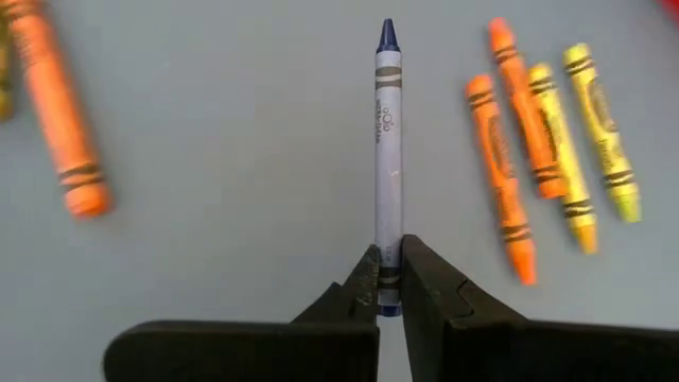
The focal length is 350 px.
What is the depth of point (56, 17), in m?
0.119
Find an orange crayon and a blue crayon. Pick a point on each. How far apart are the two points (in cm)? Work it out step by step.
Orange crayon: at (517, 237), depth ≈ 14.7 cm
Blue crayon: at (387, 59), depth ≈ 10.0 cm
Gap across the image ≈ 8.5 cm
Depth gap = 14.7 - 10.0 = 4.7 cm
Straight-line distance = sqrt(gap across the image^2 + depth gap^2) = sqrt(8.5^2 + 4.7^2) = 9.7 cm
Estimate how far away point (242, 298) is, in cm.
11.4
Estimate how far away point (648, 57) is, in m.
0.202
